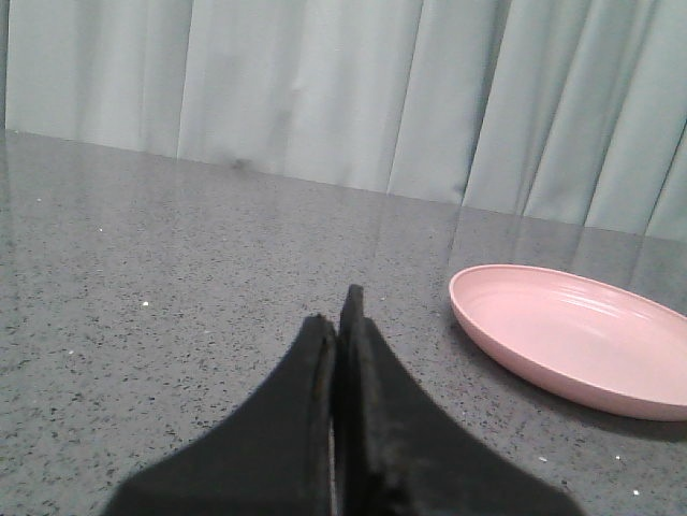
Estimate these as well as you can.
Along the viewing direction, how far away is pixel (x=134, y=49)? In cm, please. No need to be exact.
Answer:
74 centimeters.
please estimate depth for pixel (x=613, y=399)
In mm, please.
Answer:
292 millimeters.
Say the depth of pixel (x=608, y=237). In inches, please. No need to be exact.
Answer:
30 inches.
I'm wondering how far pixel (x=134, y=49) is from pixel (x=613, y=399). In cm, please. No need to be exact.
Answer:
72 centimeters.
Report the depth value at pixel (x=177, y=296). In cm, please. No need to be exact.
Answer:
37 centimeters.
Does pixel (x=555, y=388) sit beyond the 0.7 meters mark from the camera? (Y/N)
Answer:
N.
